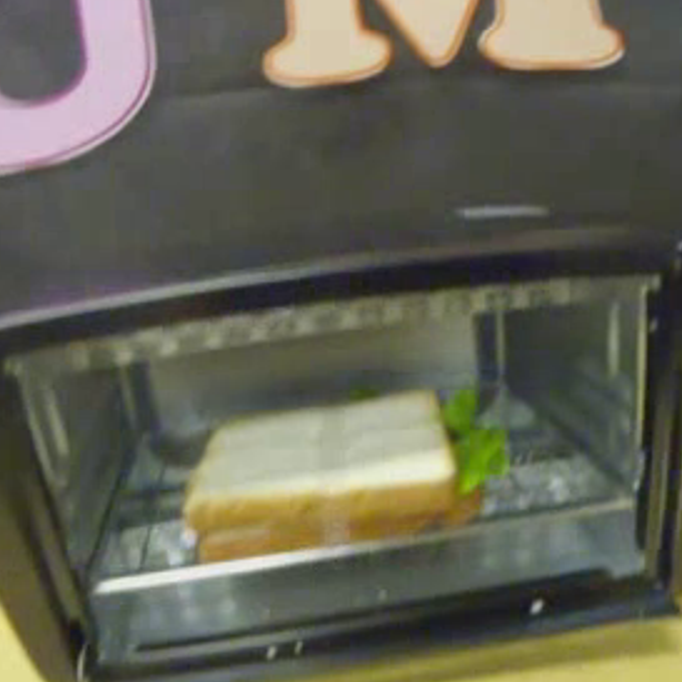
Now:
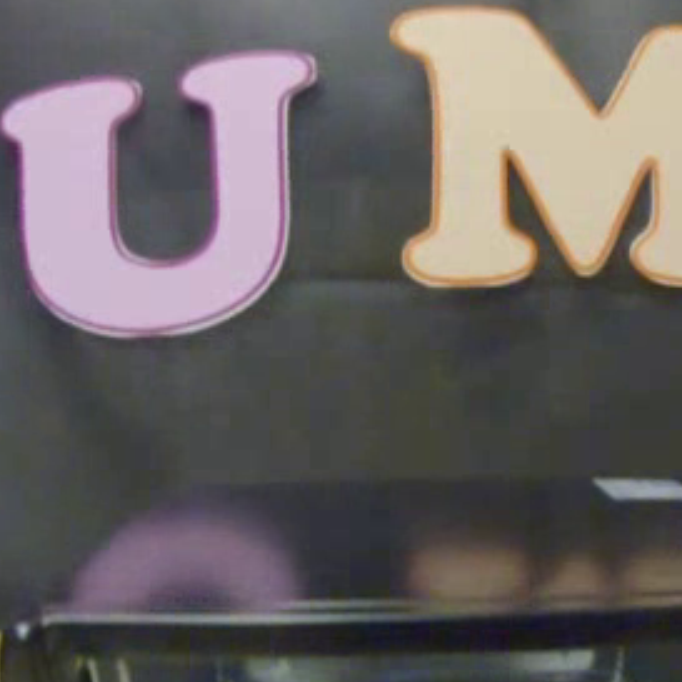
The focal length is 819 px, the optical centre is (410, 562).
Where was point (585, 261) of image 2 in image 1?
[437, 52]
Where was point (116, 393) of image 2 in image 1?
[7, 226]
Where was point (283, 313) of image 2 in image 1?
[157, 130]
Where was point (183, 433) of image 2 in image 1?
[73, 252]
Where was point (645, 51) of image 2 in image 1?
out of view
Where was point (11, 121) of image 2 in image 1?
out of view
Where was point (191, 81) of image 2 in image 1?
out of view
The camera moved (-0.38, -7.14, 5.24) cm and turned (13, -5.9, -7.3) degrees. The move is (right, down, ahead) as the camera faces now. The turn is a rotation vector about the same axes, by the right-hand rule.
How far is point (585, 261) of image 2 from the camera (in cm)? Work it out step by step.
Match in image 1: (437, 52)
Lens distortion: too large to triangulate
Estimated depth ≈ 67.7 cm
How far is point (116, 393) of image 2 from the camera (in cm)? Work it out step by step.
Match in image 1: (7, 226)
Lens distortion: too large to triangulate
Estimated depth ≈ 71.0 cm
